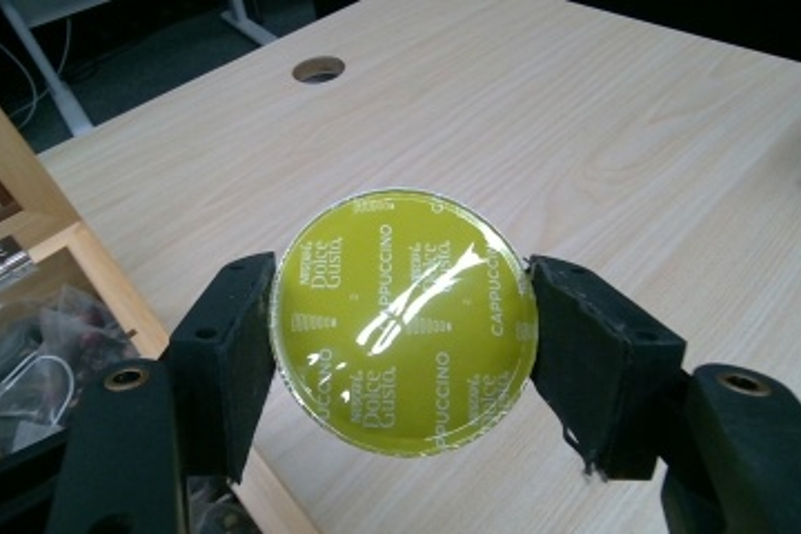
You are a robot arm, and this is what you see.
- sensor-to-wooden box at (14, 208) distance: 216mm.
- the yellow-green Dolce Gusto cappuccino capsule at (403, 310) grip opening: 47mm.
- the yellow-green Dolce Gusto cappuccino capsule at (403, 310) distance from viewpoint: 85mm.
